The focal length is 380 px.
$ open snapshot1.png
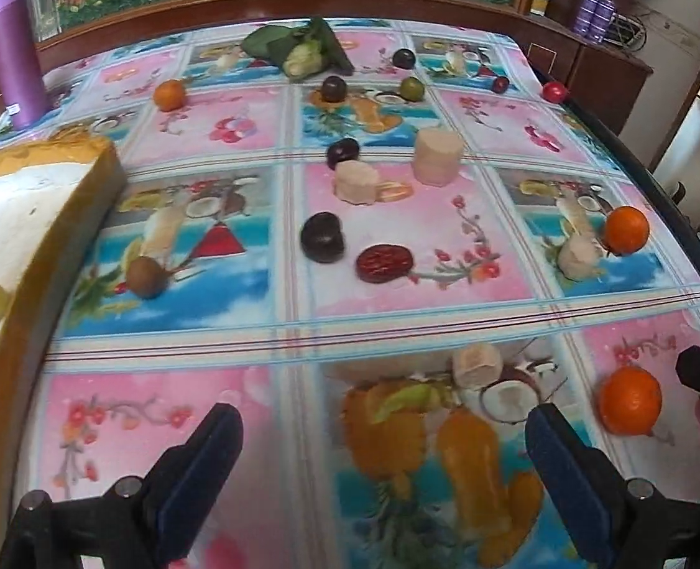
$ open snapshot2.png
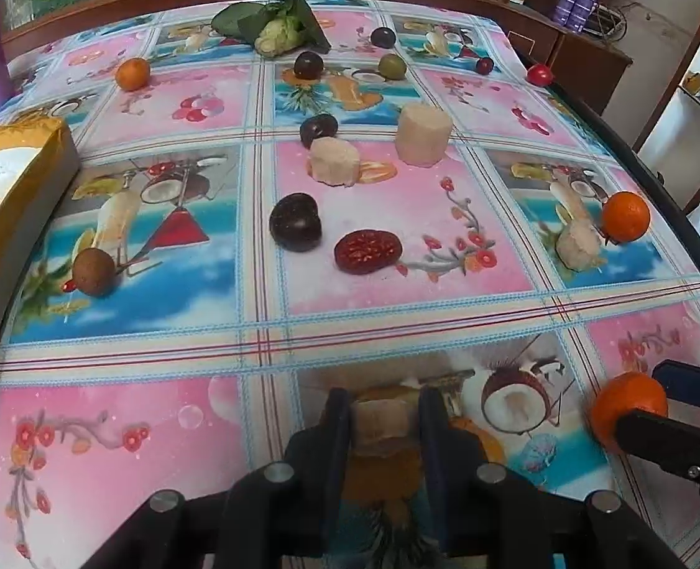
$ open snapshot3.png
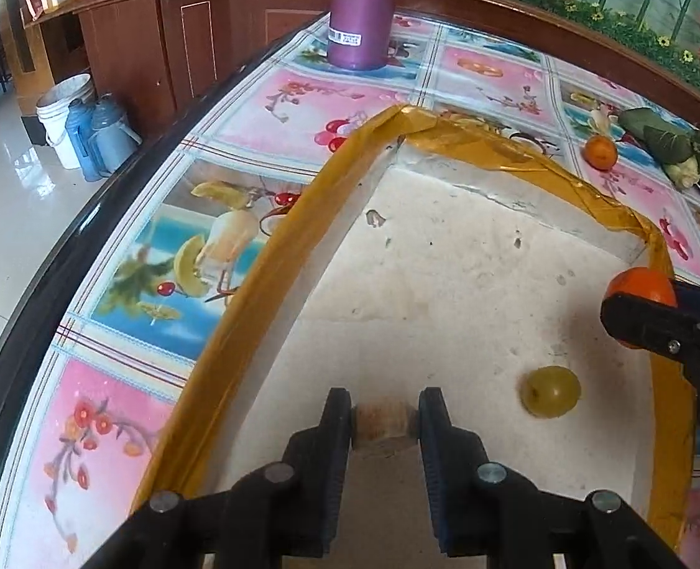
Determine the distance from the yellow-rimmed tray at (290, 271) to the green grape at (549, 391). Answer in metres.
Approximately 0.117 meters.

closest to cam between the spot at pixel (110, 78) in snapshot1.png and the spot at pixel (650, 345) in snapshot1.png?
The spot at pixel (650, 345) in snapshot1.png.

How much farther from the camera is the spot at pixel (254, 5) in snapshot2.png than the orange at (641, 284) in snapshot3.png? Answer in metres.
0.203 meters.

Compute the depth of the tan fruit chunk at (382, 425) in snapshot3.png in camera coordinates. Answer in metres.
Approximately 0.108 meters.

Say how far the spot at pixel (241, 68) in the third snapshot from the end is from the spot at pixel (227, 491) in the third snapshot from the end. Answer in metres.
Approximately 0.426 meters.

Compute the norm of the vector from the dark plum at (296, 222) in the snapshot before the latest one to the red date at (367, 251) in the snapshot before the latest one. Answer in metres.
Approximately 0.034 meters.

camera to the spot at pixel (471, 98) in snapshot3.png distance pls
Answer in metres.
Approximately 0.323 meters.

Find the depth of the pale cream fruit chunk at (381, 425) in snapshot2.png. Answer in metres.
Approximately 0.108 meters.

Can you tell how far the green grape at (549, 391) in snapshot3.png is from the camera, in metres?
Approximately 0.138 meters.

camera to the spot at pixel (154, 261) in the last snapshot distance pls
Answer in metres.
Approximately 0.185 meters.

